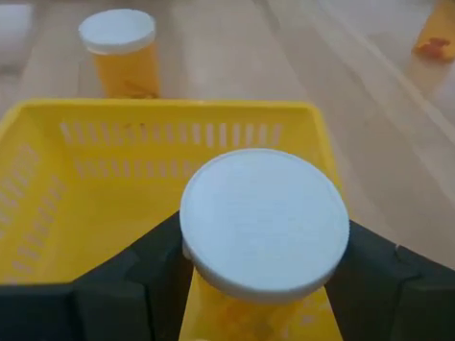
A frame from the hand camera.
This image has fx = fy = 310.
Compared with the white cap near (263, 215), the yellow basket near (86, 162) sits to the left in the photo.
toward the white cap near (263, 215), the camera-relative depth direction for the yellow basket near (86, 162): closer
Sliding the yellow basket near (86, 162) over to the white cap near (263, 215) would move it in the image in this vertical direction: down.
